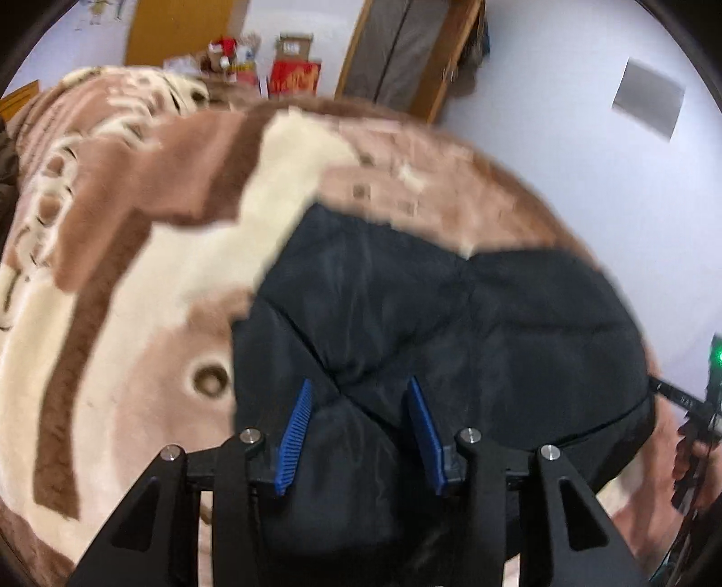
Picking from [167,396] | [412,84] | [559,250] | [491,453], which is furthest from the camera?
[412,84]

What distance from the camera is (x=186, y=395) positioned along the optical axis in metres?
0.183

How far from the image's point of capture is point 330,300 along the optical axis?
0.156 metres

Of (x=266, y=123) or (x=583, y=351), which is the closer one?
(x=583, y=351)

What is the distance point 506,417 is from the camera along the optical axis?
124 mm

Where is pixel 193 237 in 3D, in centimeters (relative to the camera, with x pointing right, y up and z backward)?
(-19.3, 8.5, -27.9)

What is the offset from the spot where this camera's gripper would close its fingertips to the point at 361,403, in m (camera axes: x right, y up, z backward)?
(0.003, -0.013, -0.006)

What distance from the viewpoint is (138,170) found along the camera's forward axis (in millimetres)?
262

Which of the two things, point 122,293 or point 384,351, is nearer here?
point 384,351

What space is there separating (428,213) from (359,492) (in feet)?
1.467

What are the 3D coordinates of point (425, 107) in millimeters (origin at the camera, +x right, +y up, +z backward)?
(553, 1625, -1755)

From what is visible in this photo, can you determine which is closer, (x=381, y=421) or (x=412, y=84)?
(x=381, y=421)

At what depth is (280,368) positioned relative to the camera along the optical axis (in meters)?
0.137

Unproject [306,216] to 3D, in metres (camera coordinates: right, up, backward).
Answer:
(-0.038, 0.070, -0.198)

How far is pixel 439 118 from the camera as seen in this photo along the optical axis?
2.157 metres

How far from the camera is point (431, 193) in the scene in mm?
517

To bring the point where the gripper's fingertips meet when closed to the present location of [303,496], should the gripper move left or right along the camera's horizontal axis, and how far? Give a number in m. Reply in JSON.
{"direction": "left", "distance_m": 0.023}

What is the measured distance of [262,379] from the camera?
0.447 feet

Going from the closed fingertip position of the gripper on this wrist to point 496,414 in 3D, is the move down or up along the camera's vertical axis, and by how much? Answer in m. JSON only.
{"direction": "down", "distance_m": 0.020}

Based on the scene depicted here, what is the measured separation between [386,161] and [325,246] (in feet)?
1.393

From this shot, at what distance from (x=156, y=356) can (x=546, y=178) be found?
70.73 inches

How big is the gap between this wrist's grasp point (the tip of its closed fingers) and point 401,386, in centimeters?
2.5

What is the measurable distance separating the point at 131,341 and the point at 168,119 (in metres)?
0.371

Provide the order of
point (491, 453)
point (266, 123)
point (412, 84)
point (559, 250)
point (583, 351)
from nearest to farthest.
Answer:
point (491, 453) → point (583, 351) → point (559, 250) → point (266, 123) → point (412, 84)

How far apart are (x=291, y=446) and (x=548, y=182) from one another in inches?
68.88

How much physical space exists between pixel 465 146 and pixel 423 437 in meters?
1.088

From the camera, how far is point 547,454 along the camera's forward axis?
6.0cm
